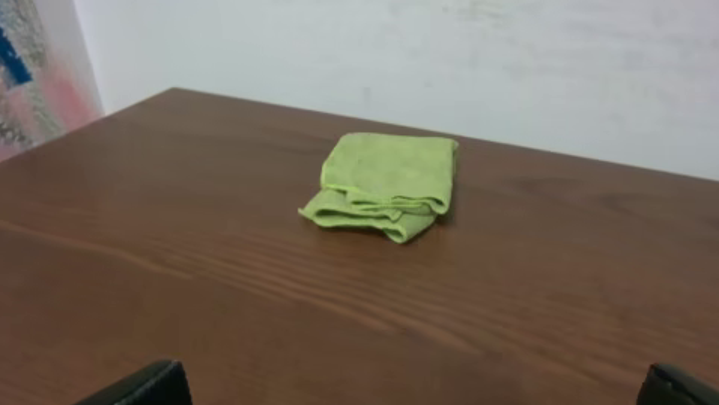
Query: Give me the depth of pixel (113, 33). Report lengths in inches. No need to be exact.
Result: around 32 in
Query: How far is pixel (533, 387) from me, looking through this camera, in inches? No need to be exact.
Result: around 11 in
Query: Given pixel (36, 161) and pixel (175, 205), return the one farther from the camera.
Result: pixel (36, 161)
Query: Tell me how far into the scene pixel (415, 154) sits, measured from the camera. Report lengths in inches. No need to be exact.
Result: around 19 in
Query: From the camera, how far is pixel (301, 142), in inches? No need to be exact.
Result: around 24 in
Query: From where this photo was taken, how far away is pixel (570, 386), in inches? No need to be exact.
Result: around 11 in
